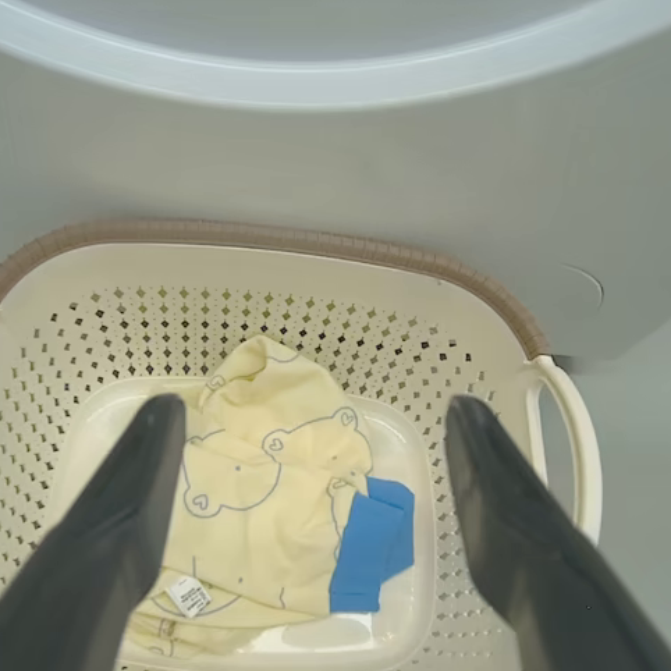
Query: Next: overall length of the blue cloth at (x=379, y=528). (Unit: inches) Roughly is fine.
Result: Approx. 3 inches.
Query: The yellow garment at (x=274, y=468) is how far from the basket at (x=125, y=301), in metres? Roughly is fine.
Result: Approx. 0.13 metres.
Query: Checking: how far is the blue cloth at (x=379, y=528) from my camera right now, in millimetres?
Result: Approx. 400 millimetres.
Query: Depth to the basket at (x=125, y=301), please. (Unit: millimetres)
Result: Approx. 391 millimetres.
